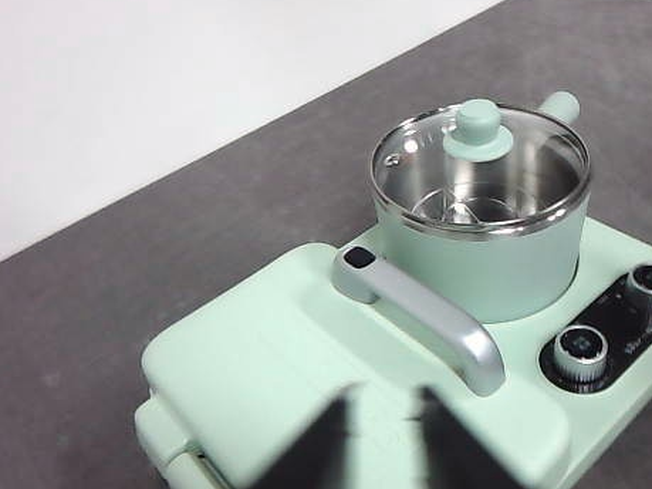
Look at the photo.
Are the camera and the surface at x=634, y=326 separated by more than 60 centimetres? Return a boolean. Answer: false
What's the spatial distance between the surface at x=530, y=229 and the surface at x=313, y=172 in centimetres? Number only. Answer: 37
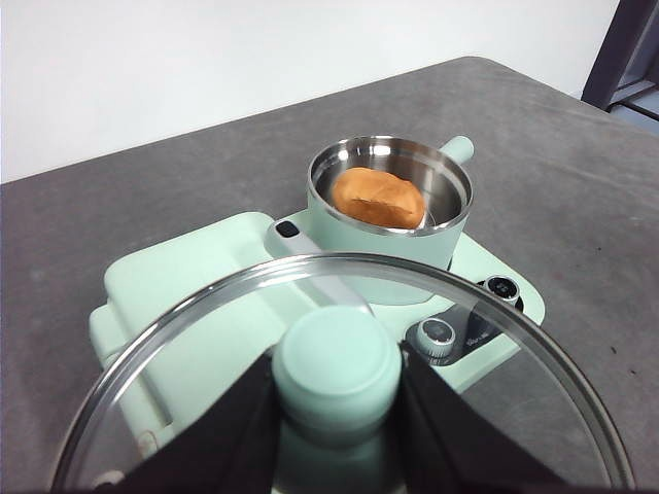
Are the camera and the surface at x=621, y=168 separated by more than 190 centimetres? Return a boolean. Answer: false
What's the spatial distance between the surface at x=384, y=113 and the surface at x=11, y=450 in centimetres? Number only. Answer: 70
